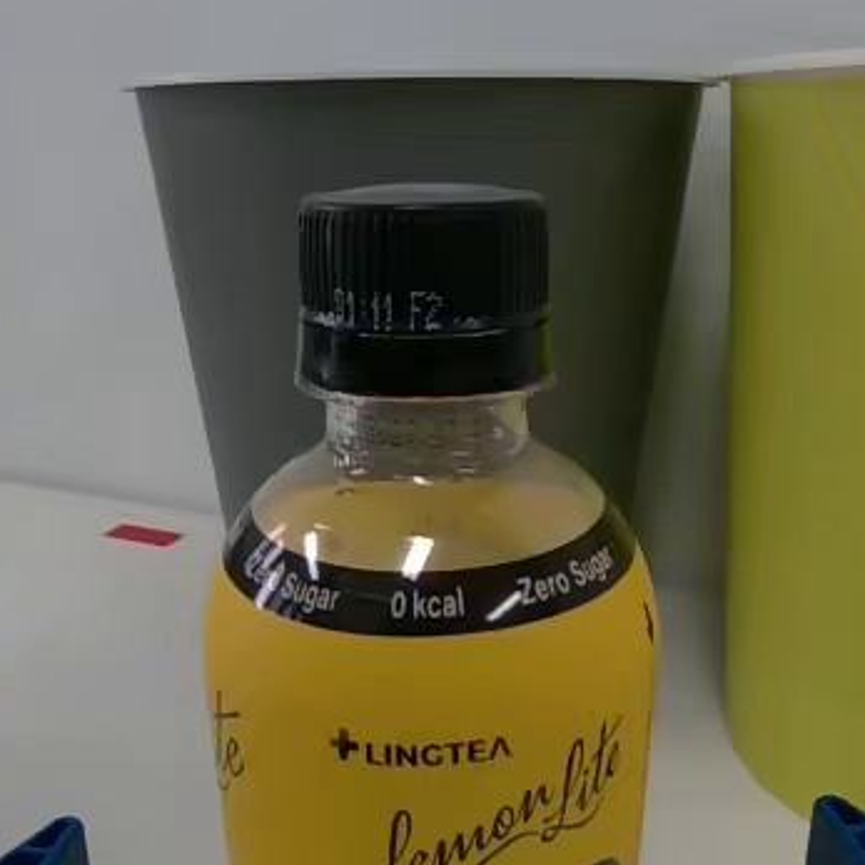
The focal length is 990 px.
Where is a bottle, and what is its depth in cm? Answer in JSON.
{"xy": [437, 851], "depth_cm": 11.6}
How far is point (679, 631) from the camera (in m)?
0.452
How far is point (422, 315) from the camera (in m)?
0.106
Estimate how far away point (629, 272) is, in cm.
31.3
